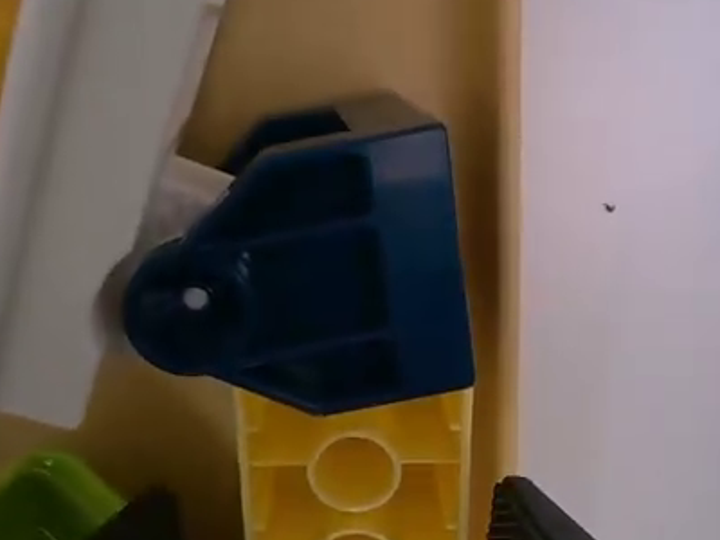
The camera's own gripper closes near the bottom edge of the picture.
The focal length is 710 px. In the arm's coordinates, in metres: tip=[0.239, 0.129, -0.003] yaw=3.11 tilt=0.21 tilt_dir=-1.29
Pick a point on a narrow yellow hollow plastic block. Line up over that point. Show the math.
Narrow yellow hollow plastic block: pixel (357, 522)
Where the gripper would land: (340, 501)
Error right in the picture ≈ 0.002 m
Error up in the picture ≈ -0.005 m
Picture right, in the arm's axes = (cos(yaw), sin(yaw)) = (cos(3.11), sin(3.11)) = (-1.000, 0.032)
Picture up, in the arm's axes = (-sin(yaw), cos(yaw)) = (-0.032, -1.000)
Move = error right × picture right + error up × picture up = 0.002 × (-1.000, 0.032) + (-0.005) × (-0.032, -1.000) = (-0.002, 0.005) m
New position = tip + move = (0.239, 0.129) + (-0.002, 0.005) = (0.237, 0.134) m
Distance to move = √((-0.002)² + 0.005²) = 0.005 m
Lined up before moving (within 0.02 m)? 0.005 < 0.02, so yes
